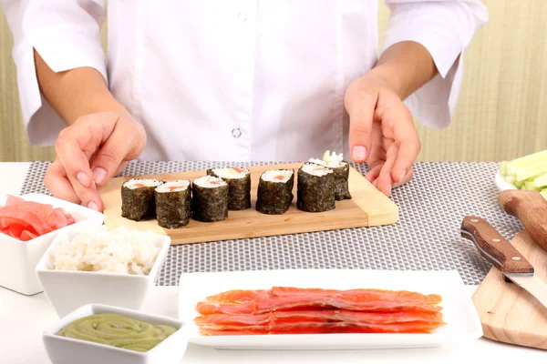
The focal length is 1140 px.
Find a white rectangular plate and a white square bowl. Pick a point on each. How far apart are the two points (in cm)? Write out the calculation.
White rectangular plate: at (335, 280), depth ≈ 86.7 cm
White square bowl: at (96, 282), depth ≈ 79.6 cm
Difference across the image ≈ 17.1 cm
Depth difference = 86.7 − 79.6 = 7.1 cm
Straight-line distance = √(difference across the image² + depth difference²) = √(17.1² + 7.1²) = 18.5 cm
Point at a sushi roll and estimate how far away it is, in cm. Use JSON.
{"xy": [338, 173], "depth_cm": 105.1}
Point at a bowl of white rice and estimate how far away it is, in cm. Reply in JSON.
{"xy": [101, 267], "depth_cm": 80.2}
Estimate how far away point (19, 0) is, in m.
1.242
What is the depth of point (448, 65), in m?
1.286
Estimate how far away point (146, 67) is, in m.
1.246
